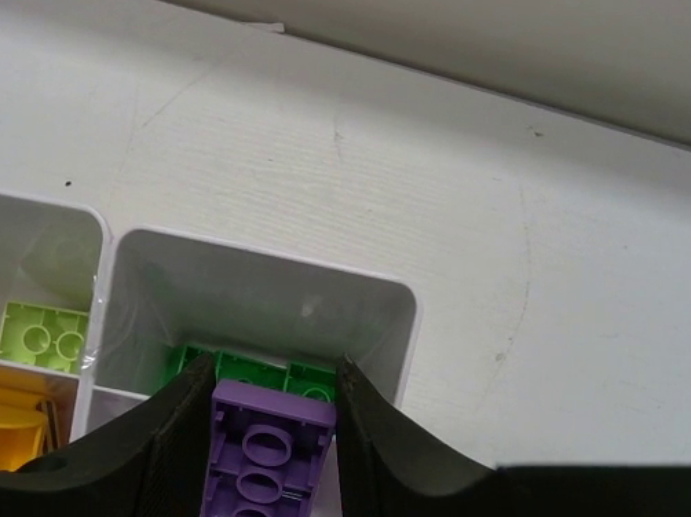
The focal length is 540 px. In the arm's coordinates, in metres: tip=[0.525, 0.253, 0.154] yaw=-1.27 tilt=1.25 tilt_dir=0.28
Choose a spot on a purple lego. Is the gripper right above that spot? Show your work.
Purple lego: at (271, 435)
Going straight down, the gripper lands at: (268, 436)
Error right in the image ≈ -0.001 m
Error up in the image ≈ -0.019 m
Image right, in the arm's axes = (cos(yaw), sin(yaw)) = (cos(-1.27), sin(-1.27)) = (0.296, -0.955)
Image up, in the arm's axes = (-sin(yaw), cos(yaw)) = (0.955, 0.296)
Move = error right * image right + error up * image up = -0.001 * (0.296, -0.955) + (-0.019) * (0.955, 0.296) = (-0.018, -0.005) m
Goal = tip + move = (0.525, 0.253) + (-0.018, -0.005) = (0.507, 0.248) m
Length of the move = sqrt((-0.018)^2 + (-0.005)^2) = 0.019 m
Lined up (within 0.02 m)? 0.019 < 0.02, so yes
